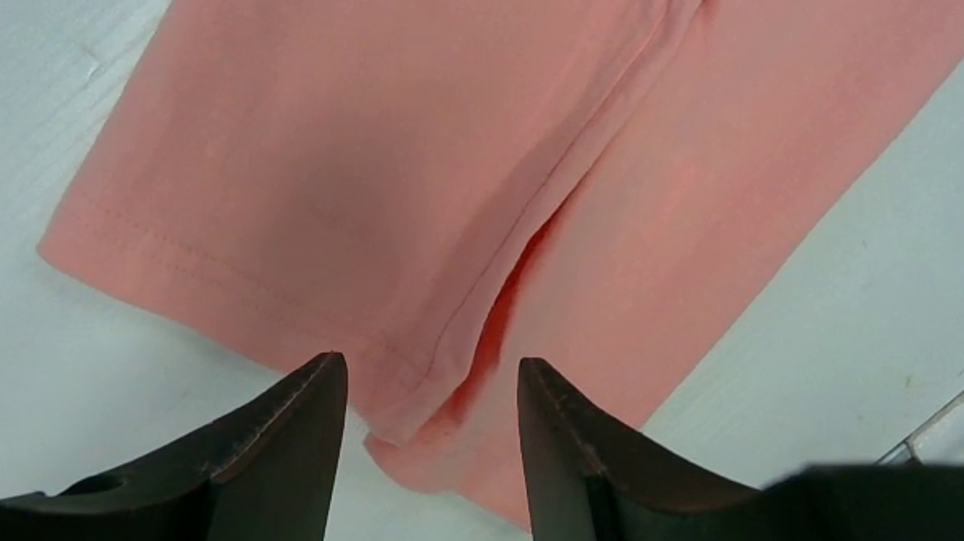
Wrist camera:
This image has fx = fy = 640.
Aligning the TCP with the pink cloth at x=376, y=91 requires a shift to the left.
Seen from the camera, the pink cloth lies at a depth of 19.4 cm.
